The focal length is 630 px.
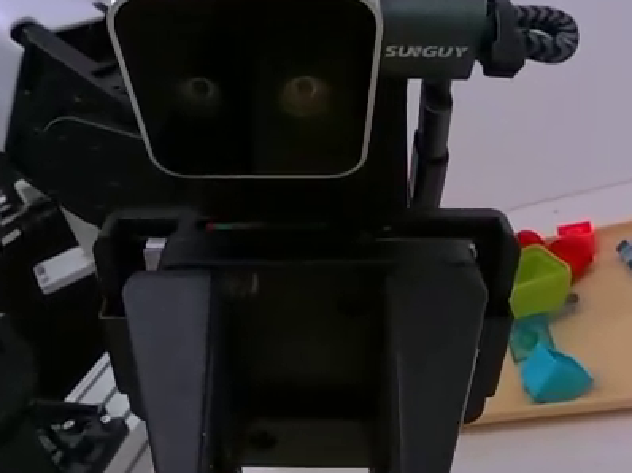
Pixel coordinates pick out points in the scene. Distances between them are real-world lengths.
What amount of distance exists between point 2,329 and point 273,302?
339 millimetres

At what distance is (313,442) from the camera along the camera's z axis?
161mm

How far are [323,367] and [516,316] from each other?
0.400 meters

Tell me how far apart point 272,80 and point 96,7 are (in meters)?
0.203

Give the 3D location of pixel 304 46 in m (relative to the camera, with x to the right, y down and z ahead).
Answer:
(-0.002, -0.030, 0.103)

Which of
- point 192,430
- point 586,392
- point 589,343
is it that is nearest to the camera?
point 192,430

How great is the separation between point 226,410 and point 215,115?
0.060 meters

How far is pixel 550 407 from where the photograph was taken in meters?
0.415

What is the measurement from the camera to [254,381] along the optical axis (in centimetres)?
15.4

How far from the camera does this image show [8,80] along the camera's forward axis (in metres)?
0.233

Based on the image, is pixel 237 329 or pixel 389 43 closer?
pixel 389 43

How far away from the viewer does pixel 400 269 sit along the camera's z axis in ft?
0.440

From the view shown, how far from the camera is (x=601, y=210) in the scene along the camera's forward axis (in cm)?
68.8

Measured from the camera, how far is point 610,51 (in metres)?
0.672

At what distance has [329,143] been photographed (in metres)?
0.119

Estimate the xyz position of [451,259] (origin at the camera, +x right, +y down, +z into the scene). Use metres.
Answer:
(0.030, 0.005, 0.138)

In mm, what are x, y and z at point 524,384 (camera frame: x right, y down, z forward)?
(149, 106, 440)

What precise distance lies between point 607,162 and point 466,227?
64.0 centimetres

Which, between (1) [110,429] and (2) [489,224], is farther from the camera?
(1) [110,429]

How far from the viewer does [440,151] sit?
0.563ft

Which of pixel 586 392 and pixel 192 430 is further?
pixel 586 392

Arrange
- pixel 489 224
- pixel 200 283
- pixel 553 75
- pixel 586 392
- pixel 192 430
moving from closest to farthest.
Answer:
pixel 192 430
pixel 200 283
pixel 489 224
pixel 586 392
pixel 553 75

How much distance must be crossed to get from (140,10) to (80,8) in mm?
195
